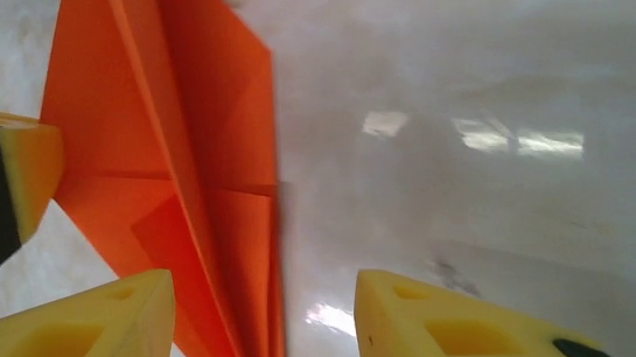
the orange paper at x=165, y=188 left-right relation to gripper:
left
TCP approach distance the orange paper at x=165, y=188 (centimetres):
6
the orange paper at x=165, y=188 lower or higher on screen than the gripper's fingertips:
higher
